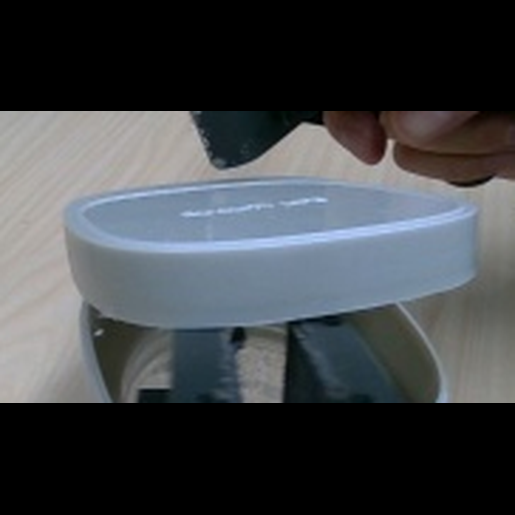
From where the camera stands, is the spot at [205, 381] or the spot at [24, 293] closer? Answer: spot at [205, 381]
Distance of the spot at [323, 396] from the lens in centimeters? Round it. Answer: 8
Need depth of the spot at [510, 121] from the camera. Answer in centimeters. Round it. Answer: 23
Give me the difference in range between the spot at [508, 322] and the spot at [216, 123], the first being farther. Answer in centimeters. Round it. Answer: 15
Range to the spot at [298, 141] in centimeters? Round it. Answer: 45
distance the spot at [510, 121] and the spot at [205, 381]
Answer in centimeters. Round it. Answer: 19
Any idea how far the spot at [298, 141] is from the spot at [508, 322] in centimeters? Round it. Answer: 20
